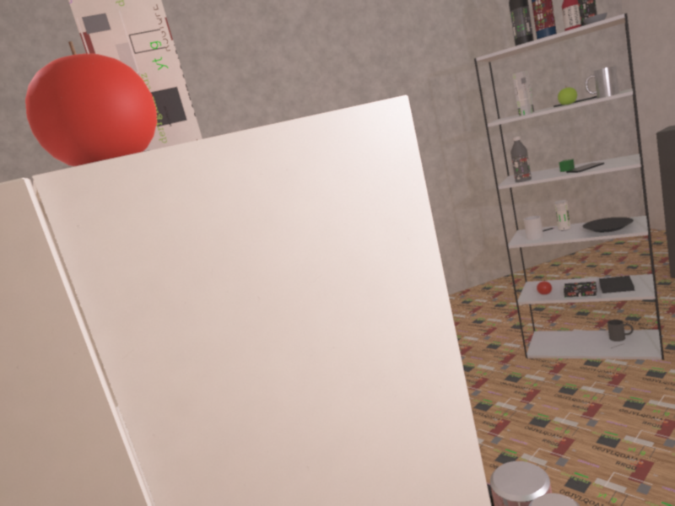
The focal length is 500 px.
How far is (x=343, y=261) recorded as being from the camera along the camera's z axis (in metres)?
0.371

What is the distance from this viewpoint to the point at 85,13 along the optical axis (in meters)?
0.384

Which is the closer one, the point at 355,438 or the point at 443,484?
the point at 355,438

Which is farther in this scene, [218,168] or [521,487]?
[521,487]

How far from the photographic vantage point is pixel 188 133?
1.365 ft

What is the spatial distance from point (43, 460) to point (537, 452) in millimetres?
1814

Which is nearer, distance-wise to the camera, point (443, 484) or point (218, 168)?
point (218, 168)

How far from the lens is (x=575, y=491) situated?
61.14 inches

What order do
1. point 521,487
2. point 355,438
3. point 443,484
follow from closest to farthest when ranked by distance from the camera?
point 355,438 → point 443,484 → point 521,487

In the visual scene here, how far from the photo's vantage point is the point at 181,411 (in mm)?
316

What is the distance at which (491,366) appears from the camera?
2406 mm

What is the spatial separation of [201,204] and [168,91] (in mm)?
147

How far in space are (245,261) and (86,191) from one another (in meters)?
0.103

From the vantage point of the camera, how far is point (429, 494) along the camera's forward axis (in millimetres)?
432

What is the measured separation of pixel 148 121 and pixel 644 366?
91.67 inches

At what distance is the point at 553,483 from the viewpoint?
1.604 metres

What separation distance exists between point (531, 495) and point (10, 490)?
0.499 m

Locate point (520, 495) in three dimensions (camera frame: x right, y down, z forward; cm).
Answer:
(20.2, 26.8, 55.4)

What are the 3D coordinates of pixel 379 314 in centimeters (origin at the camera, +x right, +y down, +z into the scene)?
(3.3, 4.8, 39.1)

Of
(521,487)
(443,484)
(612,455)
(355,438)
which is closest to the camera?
(355,438)

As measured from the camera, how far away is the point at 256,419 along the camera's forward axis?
0.343 m

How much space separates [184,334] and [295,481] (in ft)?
0.459

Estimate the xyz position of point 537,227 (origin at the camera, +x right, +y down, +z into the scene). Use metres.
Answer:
(0.897, -0.116, 2.257)
